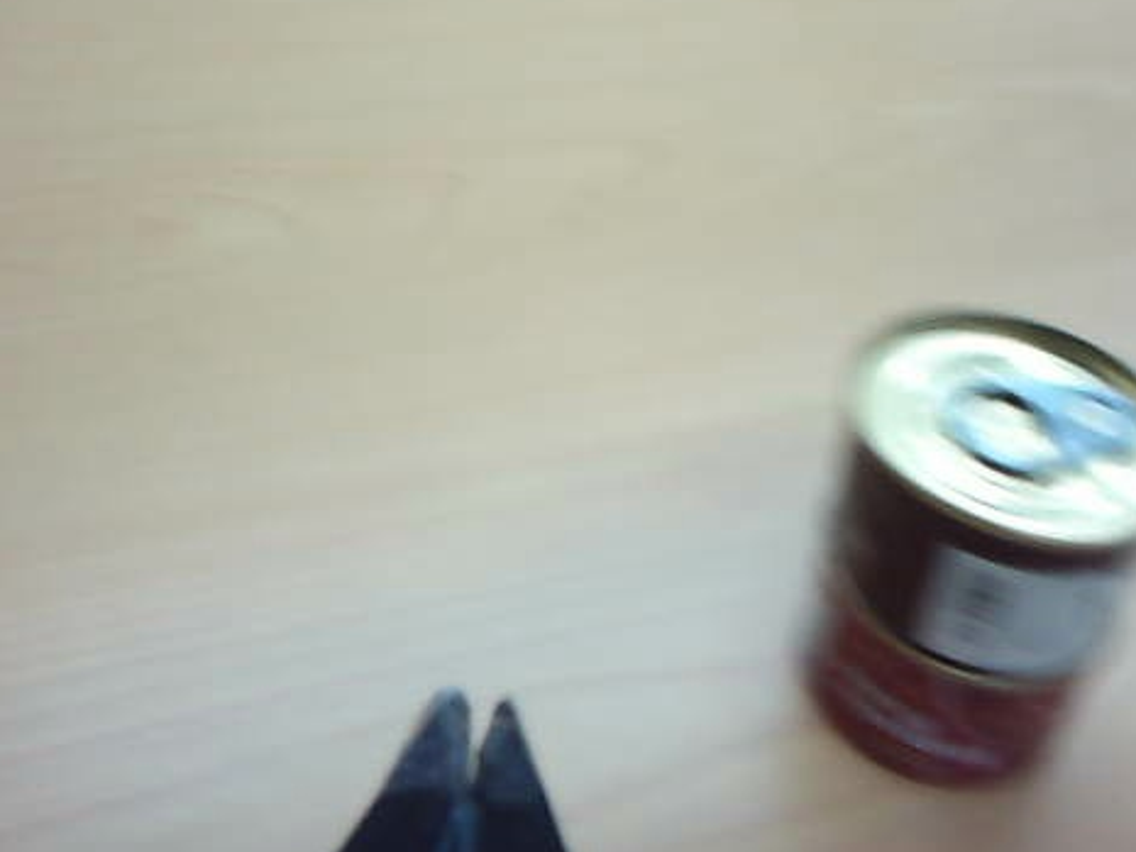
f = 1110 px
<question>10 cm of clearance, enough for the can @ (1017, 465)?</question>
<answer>yes</answer>
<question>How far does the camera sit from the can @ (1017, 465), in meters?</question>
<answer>0.183 m</answer>
